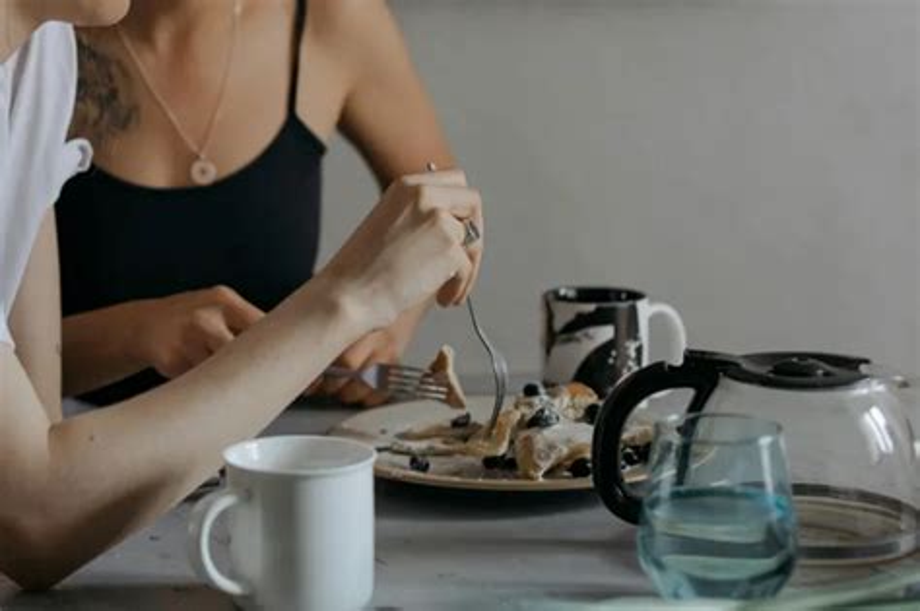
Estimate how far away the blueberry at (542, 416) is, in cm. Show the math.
Endpoints: (525, 425), (559, 418)
Actual size ≈ 2.3 cm
Size in pixels = √((559 − 525)² + (425 − 418)²) = 35 px
Focal length ≈ 2370 px
Depth = focal length × actual size ÷ size in pixels = 2370 × 2.3 ÷ 35 = 155.7 cm
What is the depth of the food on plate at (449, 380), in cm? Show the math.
Endpoints: (443, 345), (458, 408)
Actual size ≈ 4.7 cm
Size in pixels = √((458 − 443)² + (408 − 345)²) = 65 px
Depth = focal length × actual size ÷ size in pixels = 2370 × 4.7 ÷ 65 = 171.4 cm
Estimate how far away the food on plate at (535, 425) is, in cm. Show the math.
Endpoints: (379, 446), (648, 446)
Actual size ≈ 17.9 cm
Size in pixels = 648 − 379 = 269 px
Depth = focal length × actual size ÷ size in pixels = 2370 × 17.9 ÷ 269 = 157.7 cm
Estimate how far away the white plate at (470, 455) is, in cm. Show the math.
Endpoints: (331, 431), (592, 437)
Actual size ≈ 17.3 cm
Size in pixels = √((592 − 331)² + (437 − 431)²) = 261 px
Depth = focal length × actual size ÷ size in pixels = 2370 × 17.3 ÷ 261 = 157.1 cm
